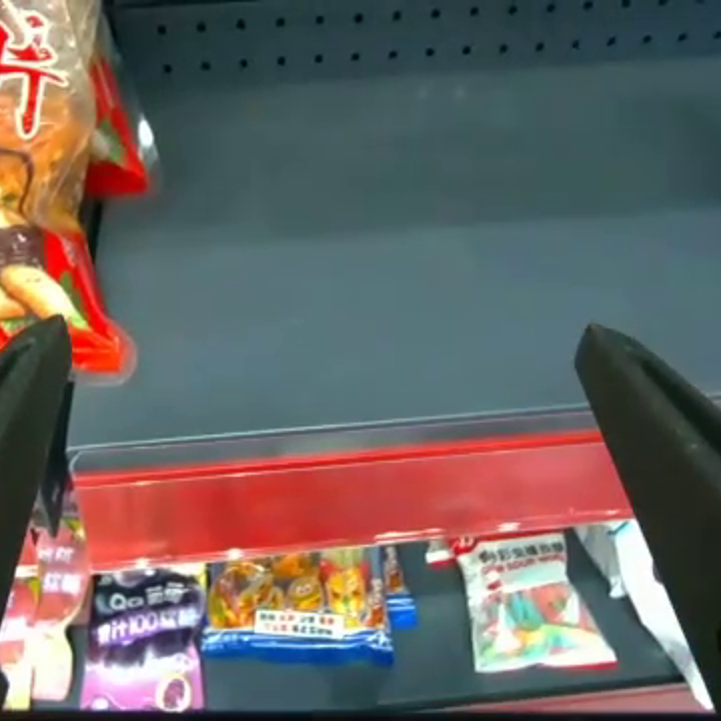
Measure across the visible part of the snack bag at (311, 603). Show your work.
Real span ~ 14.6 cm
Edge pixels: (210, 601), (384, 606)
Span in the image = sqrt((384 - 210)**2 + (606 - 601)**2) = 174 px
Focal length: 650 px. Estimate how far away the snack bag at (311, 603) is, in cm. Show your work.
Distance = focal length * real span / span in the image = 650 * 14.6 / 174 = 54.5 cm
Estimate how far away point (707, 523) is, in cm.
8.7
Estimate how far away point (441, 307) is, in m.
0.278
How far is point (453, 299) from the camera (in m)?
0.281
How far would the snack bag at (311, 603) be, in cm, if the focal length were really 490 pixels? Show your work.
Distance = focal length * real span / span in the image = 490 * 14.6 / 174 = 41.1 cm
